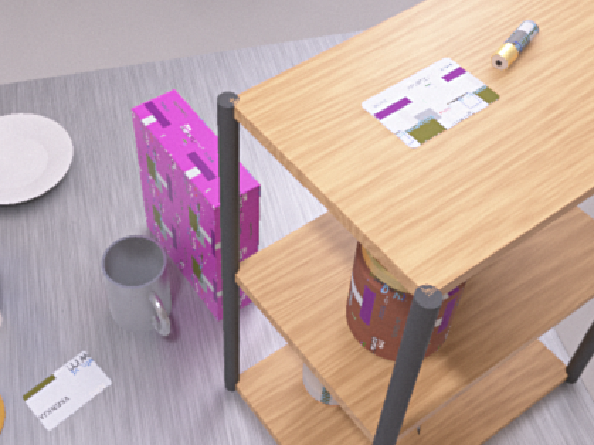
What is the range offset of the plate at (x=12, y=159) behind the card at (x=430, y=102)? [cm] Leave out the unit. 52.0
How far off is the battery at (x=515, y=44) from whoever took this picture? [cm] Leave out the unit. 63.9
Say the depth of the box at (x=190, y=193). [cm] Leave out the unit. 87.6
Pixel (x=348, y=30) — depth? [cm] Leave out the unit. 248.1
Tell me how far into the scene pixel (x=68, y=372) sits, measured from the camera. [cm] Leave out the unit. 95.2
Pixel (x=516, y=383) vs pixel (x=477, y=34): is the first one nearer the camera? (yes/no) no
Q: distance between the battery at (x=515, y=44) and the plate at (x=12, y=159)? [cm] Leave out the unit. 74.4
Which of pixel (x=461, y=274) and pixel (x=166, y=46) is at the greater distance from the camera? pixel (x=166, y=46)
